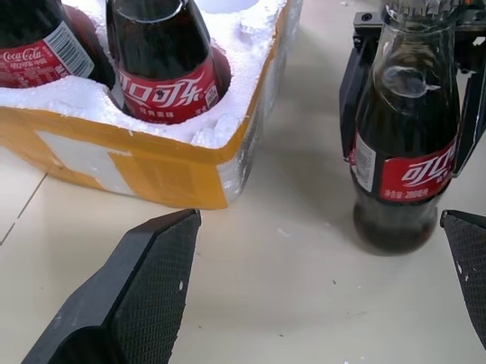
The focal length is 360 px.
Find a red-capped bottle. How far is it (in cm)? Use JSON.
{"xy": [159, 39], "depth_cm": 15.0}
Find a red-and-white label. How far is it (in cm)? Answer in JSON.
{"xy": [157, 102], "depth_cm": 17.2}
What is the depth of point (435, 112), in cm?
15.4
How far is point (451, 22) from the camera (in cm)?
13.1
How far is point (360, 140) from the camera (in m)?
0.177
